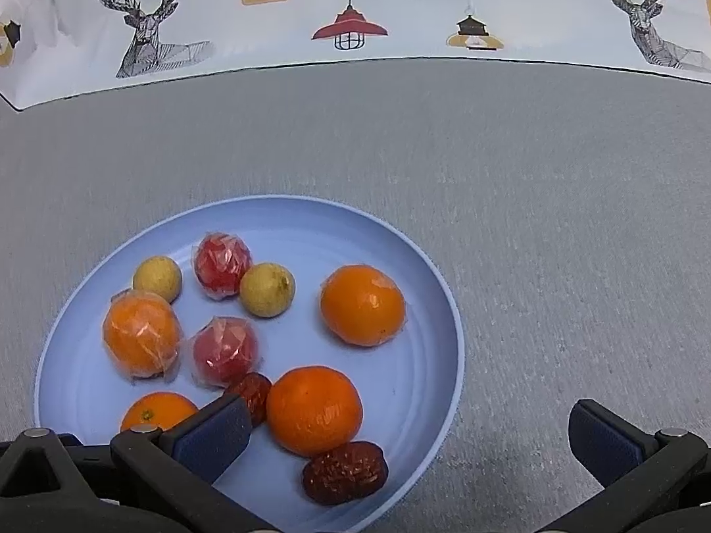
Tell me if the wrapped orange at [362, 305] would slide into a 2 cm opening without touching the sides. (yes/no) No.
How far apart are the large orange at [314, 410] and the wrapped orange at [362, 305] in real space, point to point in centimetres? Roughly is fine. Roughly 5 cm.
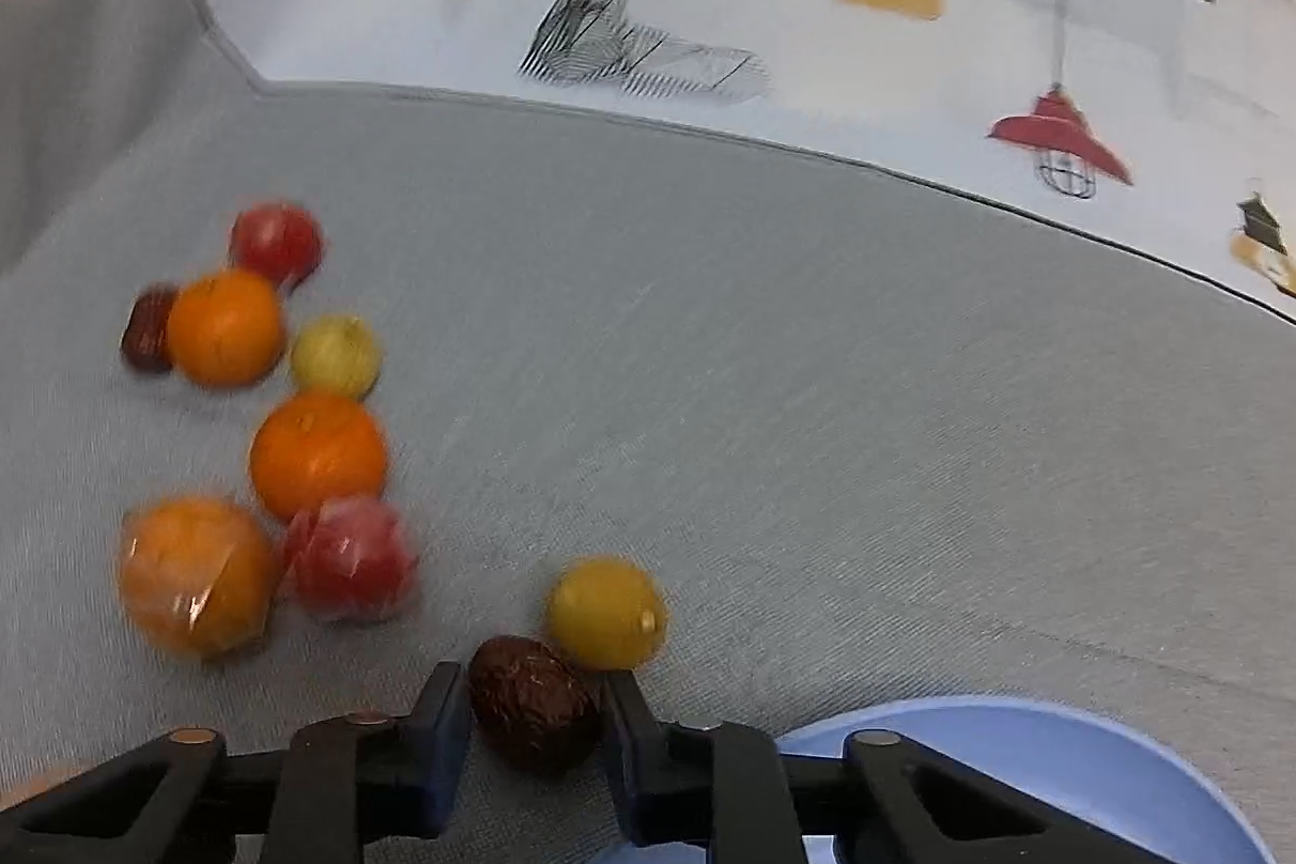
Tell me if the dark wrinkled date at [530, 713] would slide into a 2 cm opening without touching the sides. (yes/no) No.
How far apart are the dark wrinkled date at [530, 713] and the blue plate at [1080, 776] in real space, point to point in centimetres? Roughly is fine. Roughly 12 cm.
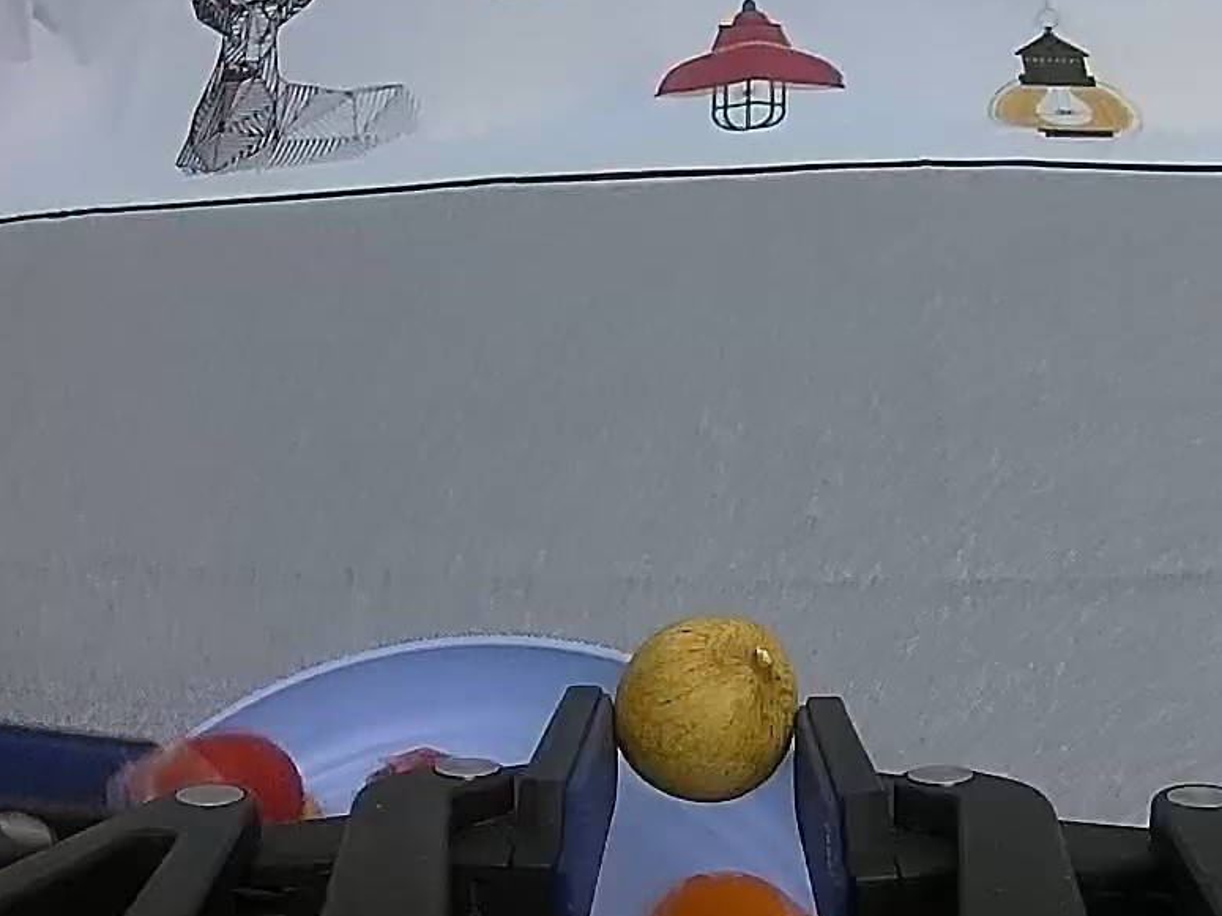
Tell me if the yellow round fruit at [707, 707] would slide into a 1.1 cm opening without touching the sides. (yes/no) No.
